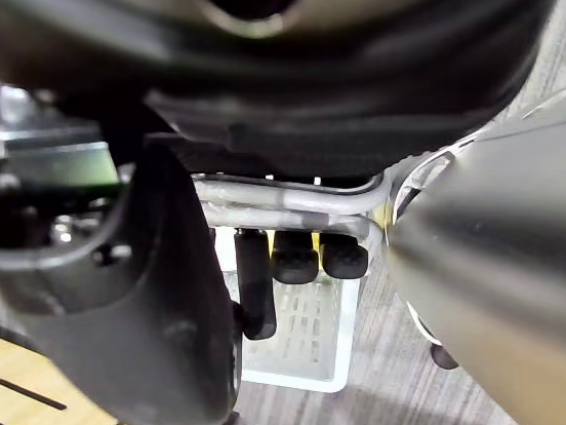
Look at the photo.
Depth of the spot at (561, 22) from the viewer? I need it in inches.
about 19.8 in
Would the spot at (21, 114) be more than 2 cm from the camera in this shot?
yes
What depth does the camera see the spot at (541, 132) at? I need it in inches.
about 3.4 in
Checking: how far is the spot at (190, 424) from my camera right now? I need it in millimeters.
about 67 mm
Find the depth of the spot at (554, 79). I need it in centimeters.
about 51.3 cm
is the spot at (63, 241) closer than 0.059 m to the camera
yes
